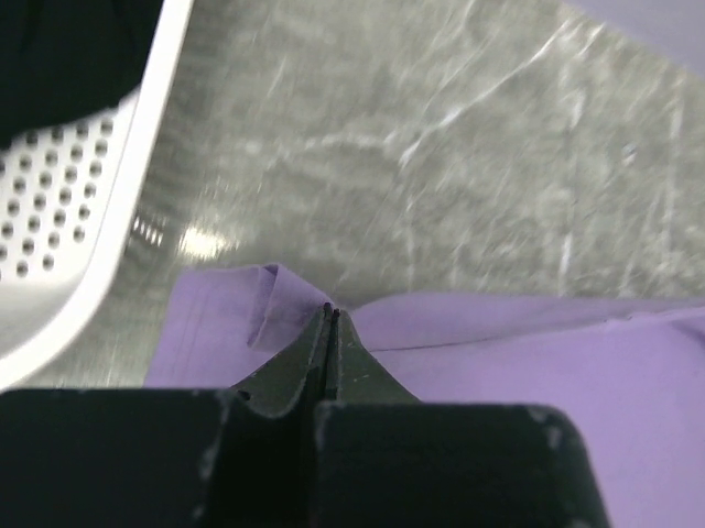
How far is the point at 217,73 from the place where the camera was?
0.252 m

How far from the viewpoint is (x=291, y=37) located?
0.264 m

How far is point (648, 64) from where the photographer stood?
1.124 ft

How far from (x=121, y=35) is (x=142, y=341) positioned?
161mm

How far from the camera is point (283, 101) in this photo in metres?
0.263

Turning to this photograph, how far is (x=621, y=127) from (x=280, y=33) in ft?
0.881

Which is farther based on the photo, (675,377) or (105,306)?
(675,377)

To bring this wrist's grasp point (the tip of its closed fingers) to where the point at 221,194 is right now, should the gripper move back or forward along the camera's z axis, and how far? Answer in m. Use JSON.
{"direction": "forward", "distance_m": 0.104}

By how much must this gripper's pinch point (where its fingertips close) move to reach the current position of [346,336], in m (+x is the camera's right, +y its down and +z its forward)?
(0.005, 0.001, -0.036)

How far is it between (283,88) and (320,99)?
0.076ft

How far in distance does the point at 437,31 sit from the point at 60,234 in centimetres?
26.5

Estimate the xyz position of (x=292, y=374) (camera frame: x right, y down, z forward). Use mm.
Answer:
(-12, 22, 88)

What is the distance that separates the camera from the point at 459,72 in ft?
0.971

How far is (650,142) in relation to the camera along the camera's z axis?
34.3 centimetres

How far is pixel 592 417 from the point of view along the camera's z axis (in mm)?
326

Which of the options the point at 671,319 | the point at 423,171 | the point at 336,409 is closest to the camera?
the point at 336,409

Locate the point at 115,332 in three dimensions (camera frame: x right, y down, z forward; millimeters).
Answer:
(-131, 37, 237)

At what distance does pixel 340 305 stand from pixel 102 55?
0.610 feet

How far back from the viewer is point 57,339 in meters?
0.153

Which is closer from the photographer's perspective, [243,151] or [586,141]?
[243,151]

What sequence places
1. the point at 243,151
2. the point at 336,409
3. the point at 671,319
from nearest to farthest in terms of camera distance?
the point at 336,409 < the point at 243,151 < the point at 671,319

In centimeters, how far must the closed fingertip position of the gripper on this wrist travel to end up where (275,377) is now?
6.5

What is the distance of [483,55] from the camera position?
30.1cm

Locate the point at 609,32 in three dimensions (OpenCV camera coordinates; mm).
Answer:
(201, -183, 332)

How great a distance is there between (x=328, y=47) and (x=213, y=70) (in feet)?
0.241

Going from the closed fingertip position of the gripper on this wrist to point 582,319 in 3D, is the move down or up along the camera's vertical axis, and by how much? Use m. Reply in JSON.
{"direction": "down", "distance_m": 0.022}

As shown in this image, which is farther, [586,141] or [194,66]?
[586,141]
